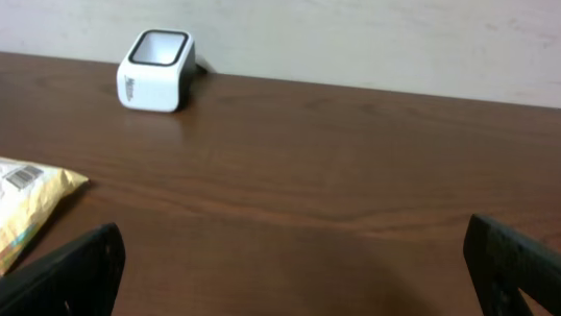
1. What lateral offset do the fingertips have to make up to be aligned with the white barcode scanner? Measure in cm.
18 centimeters to the left.
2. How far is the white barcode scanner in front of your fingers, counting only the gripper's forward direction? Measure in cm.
38 centimeters.
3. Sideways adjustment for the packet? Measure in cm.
22 centimeters to the left.
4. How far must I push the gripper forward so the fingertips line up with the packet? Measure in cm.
15 centimeters.
